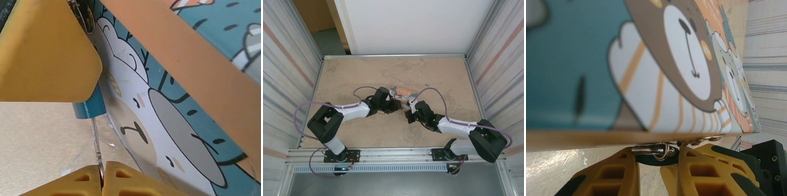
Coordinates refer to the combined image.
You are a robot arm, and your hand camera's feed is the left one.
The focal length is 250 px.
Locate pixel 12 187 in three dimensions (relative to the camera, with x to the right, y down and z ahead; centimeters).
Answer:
(-7.8, 6.0, 16.1)

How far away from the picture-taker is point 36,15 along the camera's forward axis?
57 mm

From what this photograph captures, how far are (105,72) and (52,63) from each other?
32 millimetres

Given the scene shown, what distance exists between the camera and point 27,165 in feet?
0.540

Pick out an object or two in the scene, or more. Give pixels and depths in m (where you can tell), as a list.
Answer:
- blue padlock (91, 107): 0.085 m
- thin key (97, 151)

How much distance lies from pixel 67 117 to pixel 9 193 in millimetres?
62

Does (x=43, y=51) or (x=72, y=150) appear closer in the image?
(x=43, y=51)

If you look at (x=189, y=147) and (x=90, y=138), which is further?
(x=90, y=138)

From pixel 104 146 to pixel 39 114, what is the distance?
0.179ft

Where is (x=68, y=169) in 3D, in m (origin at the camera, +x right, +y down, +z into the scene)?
(-0.040, 0.046, 0.160)

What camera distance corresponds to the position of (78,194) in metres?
0.073

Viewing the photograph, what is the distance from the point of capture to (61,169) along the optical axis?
6.33 inches

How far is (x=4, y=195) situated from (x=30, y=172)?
0.022m

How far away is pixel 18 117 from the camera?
179mm

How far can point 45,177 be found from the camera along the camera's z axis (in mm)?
160

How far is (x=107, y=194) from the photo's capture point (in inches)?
2.77

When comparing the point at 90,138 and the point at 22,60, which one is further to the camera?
the point at 90,138

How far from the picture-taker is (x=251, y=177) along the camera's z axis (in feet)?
0.183
